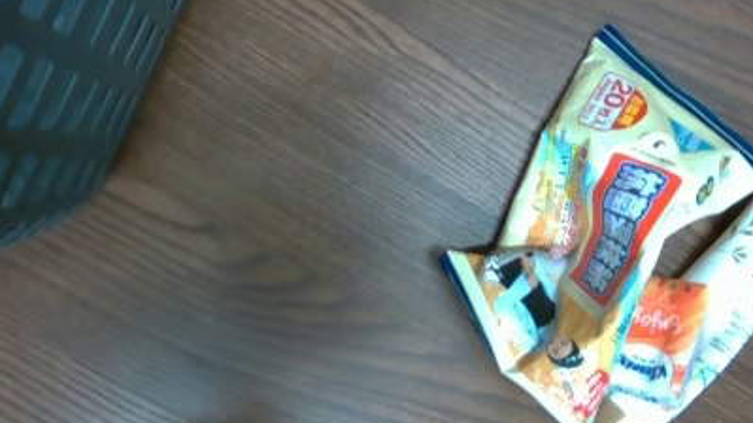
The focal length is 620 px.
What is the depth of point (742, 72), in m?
0.395
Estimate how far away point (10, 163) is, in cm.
21.8
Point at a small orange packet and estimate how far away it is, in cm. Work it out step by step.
Pixel: (648, 374)
Opposite edges: (643, 399), (681, 281)
Apparent size = sqrt((681 - 643)^2 + (399 - 281)^2) = 124 px
Physical size ≈ 7.5 cm
Depth = focal length * physical size / apparent size = 620 * 7.5 / 124 = 37.5 cm
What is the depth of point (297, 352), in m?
0.391
